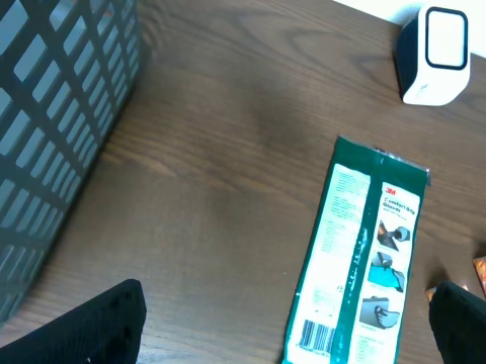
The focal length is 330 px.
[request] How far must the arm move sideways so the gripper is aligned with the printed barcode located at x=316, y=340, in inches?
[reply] right 1.3
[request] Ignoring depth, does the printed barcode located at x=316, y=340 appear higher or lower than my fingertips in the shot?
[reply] lower
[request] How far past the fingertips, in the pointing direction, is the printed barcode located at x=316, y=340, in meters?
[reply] 0.178
